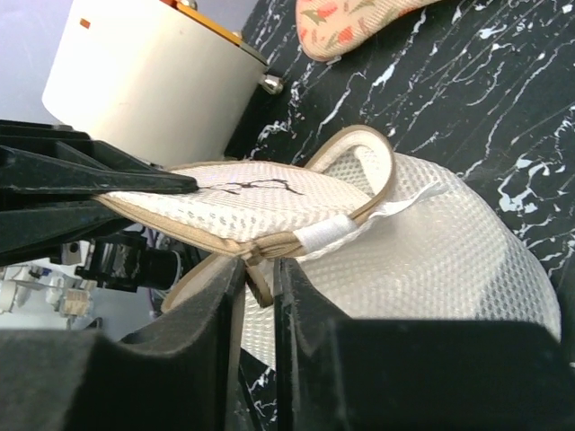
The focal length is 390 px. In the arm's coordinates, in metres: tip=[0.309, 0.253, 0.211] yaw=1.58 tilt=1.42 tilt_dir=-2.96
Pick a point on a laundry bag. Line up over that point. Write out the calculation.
Laundry bag: at (399, 241)
Where the gripper would land: (337, 286)
Gap right in the picture: about 0.019 m
Gap up in the picture: about 0.024 m
Picture right, in the arm's axes = (cos(yaw), sin(yaw)) = (cos(1.58), sin(1.58)) = (-0.009, 1.000)
Picture up, in the arm's axes = (-sin(yaw), cos(yaw)) = (-1.000, -0.009)
Move = gap right * picture right + gap up * picture up = 0.019 * (-0.009, 1.000) + 0.024 * (-1.000, -0.009) = (-0.024, 0.019) m
Goal = tip + move = (0.309, 0.253) + (-0.024, 0.019) = (0.285, 0.272) m
Length of the move = sqrt((-0.024)^2 + 0.019^2) = 0.031 m
Lined up before moving (within 0.02 m)? 0.031 >= 0.02, so no
